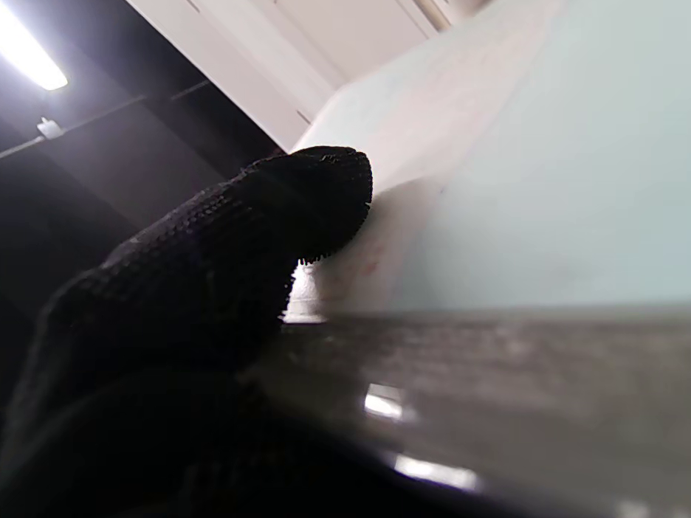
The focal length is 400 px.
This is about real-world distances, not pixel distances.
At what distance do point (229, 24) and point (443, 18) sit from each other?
0.424 m

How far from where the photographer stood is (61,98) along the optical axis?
1.928 metres

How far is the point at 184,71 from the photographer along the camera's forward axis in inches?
92.06

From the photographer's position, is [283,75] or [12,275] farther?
[12,275]

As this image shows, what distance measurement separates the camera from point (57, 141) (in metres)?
1.881

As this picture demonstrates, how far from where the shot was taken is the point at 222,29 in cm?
82.4

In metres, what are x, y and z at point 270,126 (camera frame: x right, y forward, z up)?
(-0.177, 0.955, 0.313)

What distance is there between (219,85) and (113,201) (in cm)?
127.8

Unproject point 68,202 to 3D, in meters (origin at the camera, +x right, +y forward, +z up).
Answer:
(-1.292, 1.887, 0.263)

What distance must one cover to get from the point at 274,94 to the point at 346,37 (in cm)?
21.3

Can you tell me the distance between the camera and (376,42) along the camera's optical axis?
0.755 metres

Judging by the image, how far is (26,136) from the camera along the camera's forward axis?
1.844 m

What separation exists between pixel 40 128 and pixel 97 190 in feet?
1.255

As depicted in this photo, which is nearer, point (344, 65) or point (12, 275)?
point (344, 65)

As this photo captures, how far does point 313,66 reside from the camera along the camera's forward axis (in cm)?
82.4

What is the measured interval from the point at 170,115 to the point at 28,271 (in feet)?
3.421

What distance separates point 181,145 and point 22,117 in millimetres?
686

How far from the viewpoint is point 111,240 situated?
6.313 ft

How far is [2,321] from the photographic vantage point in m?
1.695

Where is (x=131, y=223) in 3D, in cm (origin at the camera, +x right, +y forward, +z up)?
(-100.5, 190.0, 16.5)
